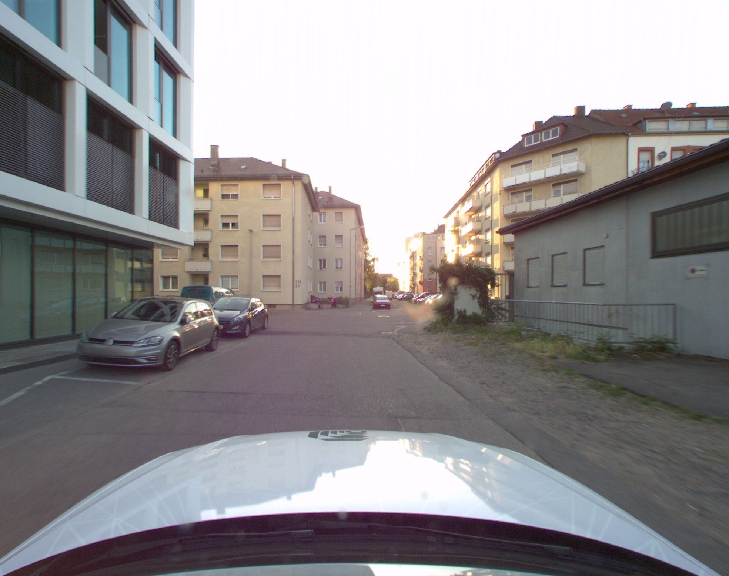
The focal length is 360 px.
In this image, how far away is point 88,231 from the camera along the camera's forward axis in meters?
9.75

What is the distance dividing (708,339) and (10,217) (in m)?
15.3

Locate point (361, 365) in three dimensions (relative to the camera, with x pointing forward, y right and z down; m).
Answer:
(8.11, -0.11, 1.74)

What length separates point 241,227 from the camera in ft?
105

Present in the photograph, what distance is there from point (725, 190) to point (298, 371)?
28.3 ft

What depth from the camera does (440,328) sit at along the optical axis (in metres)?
13.8

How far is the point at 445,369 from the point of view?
7756 mm

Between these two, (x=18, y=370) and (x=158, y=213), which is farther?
(x=158, y=213)

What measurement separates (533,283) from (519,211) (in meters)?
26.2

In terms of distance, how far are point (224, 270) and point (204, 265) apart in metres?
1.80

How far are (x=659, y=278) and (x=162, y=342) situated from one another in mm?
10659

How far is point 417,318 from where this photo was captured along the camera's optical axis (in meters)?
22.7

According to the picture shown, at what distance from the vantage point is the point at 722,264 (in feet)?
23.8

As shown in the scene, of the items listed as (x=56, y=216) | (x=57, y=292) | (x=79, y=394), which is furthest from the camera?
(x=57, y=292)

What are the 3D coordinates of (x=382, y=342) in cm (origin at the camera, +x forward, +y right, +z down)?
(1238, 53, 185)

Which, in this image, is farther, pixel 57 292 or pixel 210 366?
pixel 57 292

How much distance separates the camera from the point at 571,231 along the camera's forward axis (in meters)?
11.5

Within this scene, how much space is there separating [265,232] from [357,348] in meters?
24.1

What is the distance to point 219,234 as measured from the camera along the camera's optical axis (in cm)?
3181

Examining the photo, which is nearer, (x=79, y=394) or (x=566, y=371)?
(x=79, y=394)

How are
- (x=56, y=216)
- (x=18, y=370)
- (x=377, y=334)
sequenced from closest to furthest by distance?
(x=18, y=370)
(x=56, y=216)
(x=377, y=334)

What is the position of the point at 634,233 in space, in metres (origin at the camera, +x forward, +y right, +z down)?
(9.20, 6.33, -1.27)

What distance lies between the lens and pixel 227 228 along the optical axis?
34.1 meters
